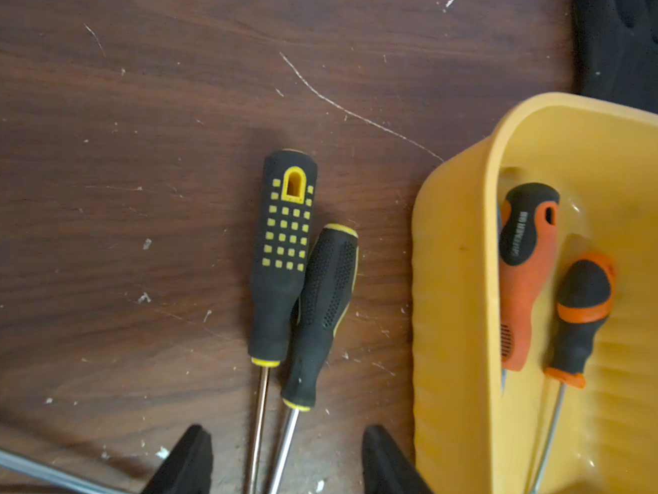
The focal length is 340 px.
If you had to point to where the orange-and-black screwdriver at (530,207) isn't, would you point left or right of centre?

left

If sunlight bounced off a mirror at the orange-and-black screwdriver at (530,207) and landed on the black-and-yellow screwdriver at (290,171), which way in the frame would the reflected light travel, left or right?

left

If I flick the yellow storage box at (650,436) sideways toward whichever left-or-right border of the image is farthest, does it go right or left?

left

